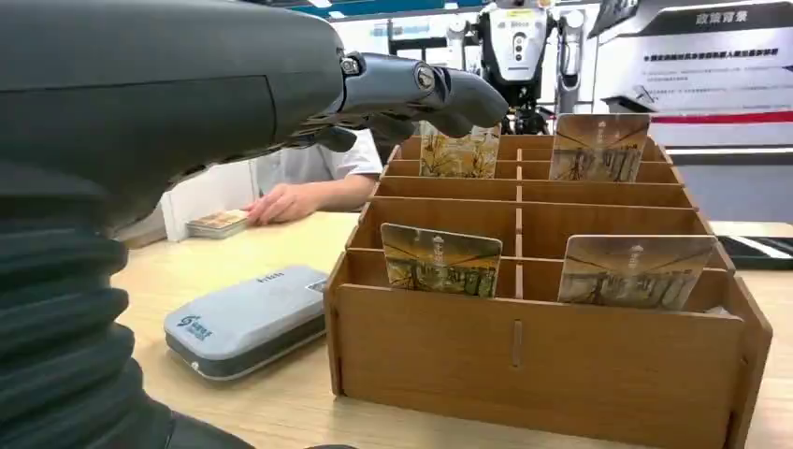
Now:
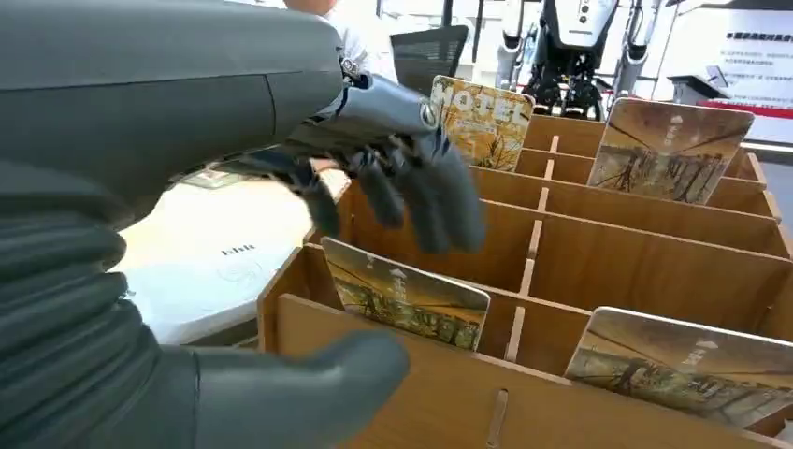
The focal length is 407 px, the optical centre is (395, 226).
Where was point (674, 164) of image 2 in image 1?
[607, 156]
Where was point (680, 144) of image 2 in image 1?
[608, 141]
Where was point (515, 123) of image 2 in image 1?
[489, 141]
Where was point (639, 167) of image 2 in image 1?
[583, 162]
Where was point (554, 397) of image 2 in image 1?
[553, 317]
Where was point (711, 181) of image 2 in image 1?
[634, 164]
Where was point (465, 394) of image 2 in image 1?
[490, 331]
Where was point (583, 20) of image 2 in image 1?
[518, 58]
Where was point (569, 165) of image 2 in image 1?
[533, 168]
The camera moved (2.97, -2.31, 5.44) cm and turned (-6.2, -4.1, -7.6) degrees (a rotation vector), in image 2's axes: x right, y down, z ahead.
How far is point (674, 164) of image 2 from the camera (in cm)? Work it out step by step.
Match in image 1: (607, 156)
Lens distortion: small
With the camera's turn undone = (607, 156) rotated by (6.2, 4.1, 7.6) degrees = (662, 139)
Disparity in y = 139 − 164 = -25 px
Pixels from centre = 139 − 226 = -87 px
Depth = (focal length × move down − pixels from centre × move ahead) ÷ disparity = (407 × (-2.31) − (-87) × 5.44) ÷ (-25) = (-940.17 − (-473.28)) ÷ (-25) = -466.89 ÷ (-25) = 18.7 cm
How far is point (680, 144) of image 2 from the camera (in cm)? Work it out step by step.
Match in image 1: (608, 141)
Lens distortion: small
With the camera's turn undone = (608, 141) rotated by (6.2, 4.1, 7.6) degrees = (666, 123)
Disparity in y = 123 − 144 = -21 px
Pixels from centre = 123 − 226 = -103 px
Depth = (focal length × move down − pixels from centre × move ahead) ÷ disparity = (407 × (-2.31) − (-103) × 5.44) ÷ (-21) = (-940.17 − (-560.32)) ÷ (-21) = -379.85 ÷ (-21) = 18.1 cm
